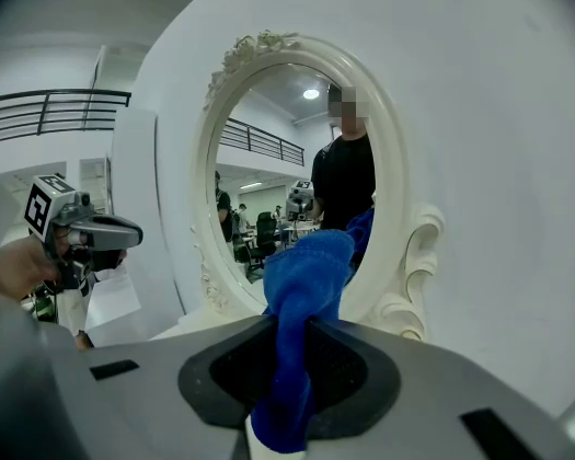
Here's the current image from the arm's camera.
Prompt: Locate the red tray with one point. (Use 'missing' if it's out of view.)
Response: missing

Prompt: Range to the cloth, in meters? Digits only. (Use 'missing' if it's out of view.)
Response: 0.099

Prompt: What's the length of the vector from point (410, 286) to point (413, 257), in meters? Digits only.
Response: 0.044

